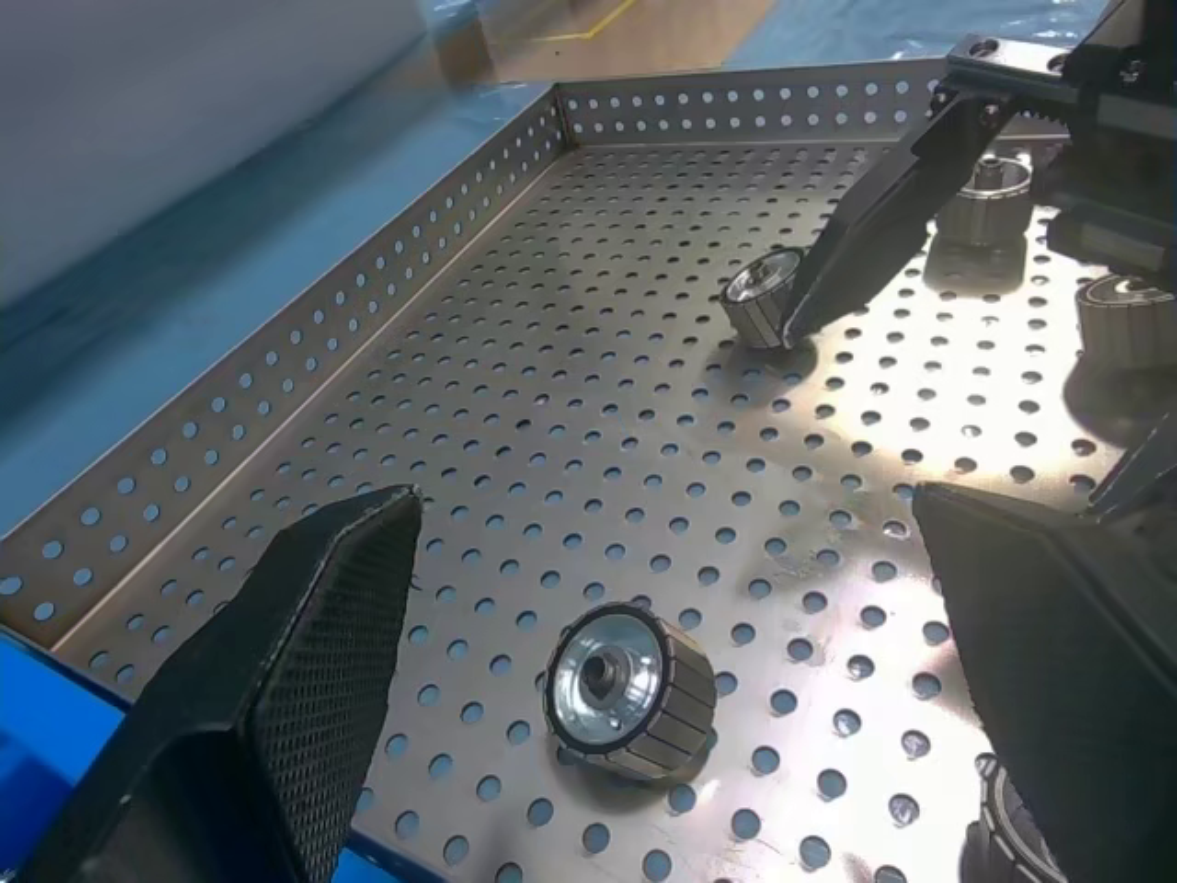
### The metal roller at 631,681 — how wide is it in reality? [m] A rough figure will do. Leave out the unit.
0.04

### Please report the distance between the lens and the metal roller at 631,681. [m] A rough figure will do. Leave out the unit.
0.16

